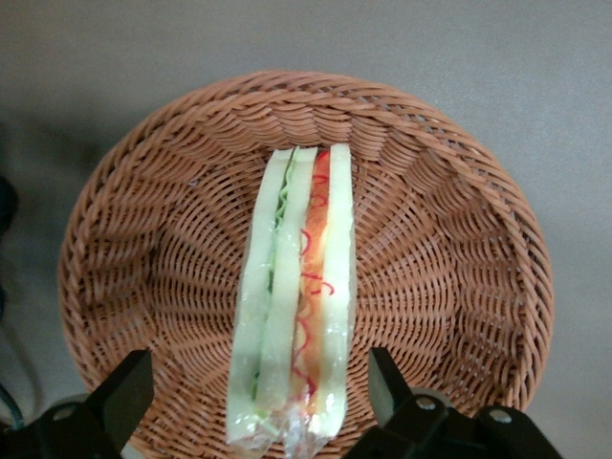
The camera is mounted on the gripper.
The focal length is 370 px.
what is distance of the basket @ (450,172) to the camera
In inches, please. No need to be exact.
8 in

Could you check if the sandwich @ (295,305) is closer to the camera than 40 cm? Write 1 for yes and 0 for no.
1

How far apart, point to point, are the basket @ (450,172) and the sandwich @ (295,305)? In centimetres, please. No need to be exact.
11 cm

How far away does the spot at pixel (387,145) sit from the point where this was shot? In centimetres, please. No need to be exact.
21 cm

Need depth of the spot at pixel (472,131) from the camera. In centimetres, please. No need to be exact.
23 cm

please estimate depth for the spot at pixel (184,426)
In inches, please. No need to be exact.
11 in

